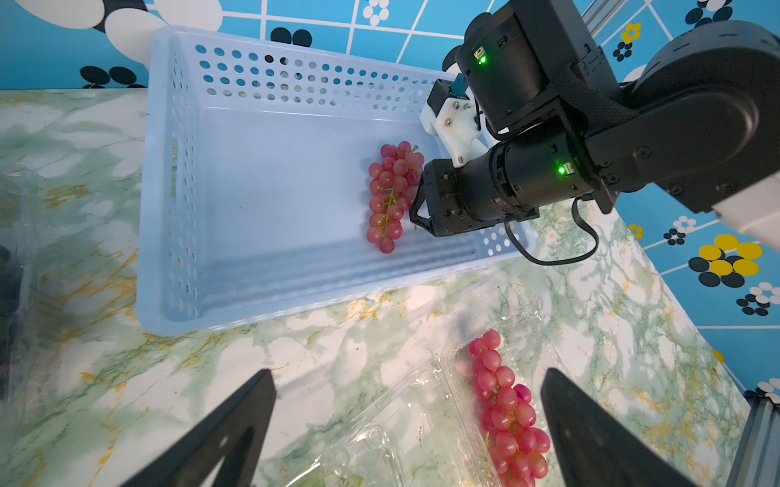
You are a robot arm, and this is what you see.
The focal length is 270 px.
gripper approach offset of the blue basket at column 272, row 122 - 29.4 cm
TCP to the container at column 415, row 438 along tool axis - 8.5 cm
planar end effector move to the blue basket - left 16.1 cm, then up 4.5 cm
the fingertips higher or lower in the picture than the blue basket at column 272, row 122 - lower
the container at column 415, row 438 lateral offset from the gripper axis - right 1.2 cm
